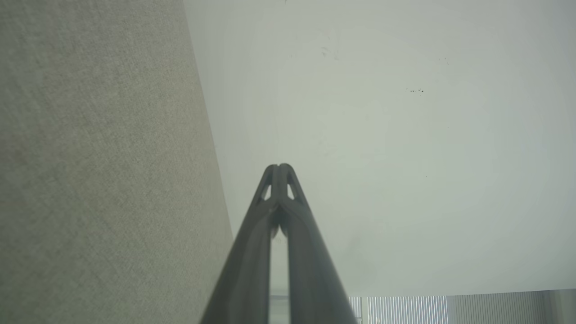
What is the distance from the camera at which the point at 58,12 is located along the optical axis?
0.409 ft

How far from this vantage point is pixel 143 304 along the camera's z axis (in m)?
0.208

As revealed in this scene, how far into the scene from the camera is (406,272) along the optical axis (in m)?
0.824

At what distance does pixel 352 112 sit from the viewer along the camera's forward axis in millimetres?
574

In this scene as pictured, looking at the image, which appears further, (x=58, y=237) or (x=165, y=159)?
(x=165, y=159)

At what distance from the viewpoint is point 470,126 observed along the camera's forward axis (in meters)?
0.570

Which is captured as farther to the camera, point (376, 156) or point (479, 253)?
point (479, 253)

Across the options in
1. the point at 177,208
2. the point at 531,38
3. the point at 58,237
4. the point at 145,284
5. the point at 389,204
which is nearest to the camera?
the point at 58,237

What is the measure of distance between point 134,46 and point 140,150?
3.72 inches

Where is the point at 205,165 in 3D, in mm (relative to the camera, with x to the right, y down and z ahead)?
(-133, 18, 355)

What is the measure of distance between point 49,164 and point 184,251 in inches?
7.95

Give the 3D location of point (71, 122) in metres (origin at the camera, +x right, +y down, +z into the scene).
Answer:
(-0.141, -0.021, 0.137)

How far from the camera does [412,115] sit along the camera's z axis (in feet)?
1.866

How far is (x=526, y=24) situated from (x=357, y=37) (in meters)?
0.373

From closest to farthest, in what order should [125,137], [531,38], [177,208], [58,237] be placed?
[58,237]
[125,137]
[177,208]
[531,38]

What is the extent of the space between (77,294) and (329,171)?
1.909 feet

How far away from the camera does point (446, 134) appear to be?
0.585 m

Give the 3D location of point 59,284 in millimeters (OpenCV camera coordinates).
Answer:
(-146, 83, 130)

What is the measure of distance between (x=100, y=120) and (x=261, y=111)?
447mm

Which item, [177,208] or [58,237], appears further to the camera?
[177,208]

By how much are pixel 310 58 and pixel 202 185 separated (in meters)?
0.381

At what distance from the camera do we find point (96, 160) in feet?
0.512

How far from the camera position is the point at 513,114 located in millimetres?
544
